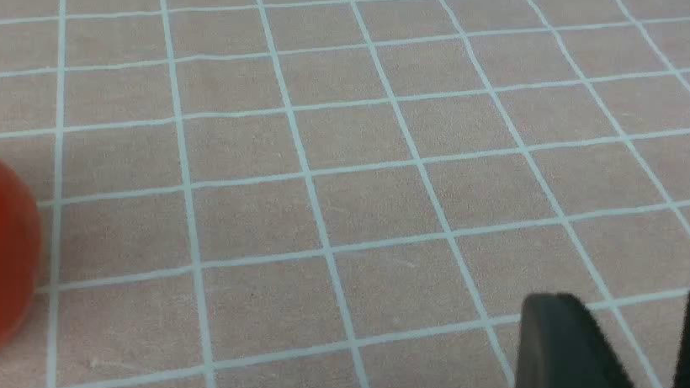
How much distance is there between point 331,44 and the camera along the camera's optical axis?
0.348 meters

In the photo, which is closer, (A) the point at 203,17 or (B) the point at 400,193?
(B) the point at 400,193

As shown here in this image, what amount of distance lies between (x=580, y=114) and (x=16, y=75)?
23.9 centimetres

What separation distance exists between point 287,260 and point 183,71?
0.363 feet

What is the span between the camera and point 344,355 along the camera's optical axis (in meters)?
0.241

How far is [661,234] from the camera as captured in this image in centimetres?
28.5

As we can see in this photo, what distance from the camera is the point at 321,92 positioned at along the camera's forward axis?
325 mm

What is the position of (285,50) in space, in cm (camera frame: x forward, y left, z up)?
(34.2, 2.7, 6.5)

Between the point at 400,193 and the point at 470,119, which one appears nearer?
the point at 400,193

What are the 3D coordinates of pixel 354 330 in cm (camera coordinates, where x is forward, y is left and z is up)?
(24.8, -0.3, -4.4)

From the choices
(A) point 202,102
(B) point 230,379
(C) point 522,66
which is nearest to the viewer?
(B) point 230,379

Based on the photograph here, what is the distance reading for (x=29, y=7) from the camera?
350mm

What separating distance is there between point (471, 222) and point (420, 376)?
67mm

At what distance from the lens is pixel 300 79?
32.9cm

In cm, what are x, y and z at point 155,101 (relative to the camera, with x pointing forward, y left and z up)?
(31.4, 7.9, 3.8)

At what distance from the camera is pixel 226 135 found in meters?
0.303

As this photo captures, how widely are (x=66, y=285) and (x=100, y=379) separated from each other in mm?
38

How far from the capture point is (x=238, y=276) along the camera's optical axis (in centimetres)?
25.8

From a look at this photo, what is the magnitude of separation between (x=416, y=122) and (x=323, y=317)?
0.338 feet

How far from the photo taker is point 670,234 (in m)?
0.285

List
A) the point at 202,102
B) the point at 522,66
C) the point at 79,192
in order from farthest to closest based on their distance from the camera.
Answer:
the point at 522,66 → the point at 202,102 → the point at 79,192

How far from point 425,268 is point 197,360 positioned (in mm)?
83
